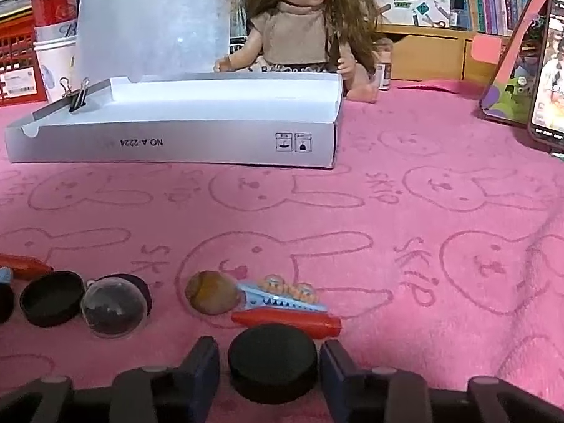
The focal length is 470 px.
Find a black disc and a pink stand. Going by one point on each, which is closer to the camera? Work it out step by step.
Black disc: at (274, 364), depth ≈ 14.9 cm
Pink stand: at (531, 10), depth ≈ 40.2 cm
Comparison: 14.9 < 40.2
Closer to the camera: black disc
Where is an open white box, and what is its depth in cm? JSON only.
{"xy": [174, 140], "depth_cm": 35.1}
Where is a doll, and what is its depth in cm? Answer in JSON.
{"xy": [311, 9], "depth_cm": 54.2}
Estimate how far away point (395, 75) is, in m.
0.639
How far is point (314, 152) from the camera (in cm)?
33.9
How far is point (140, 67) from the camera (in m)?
0.595
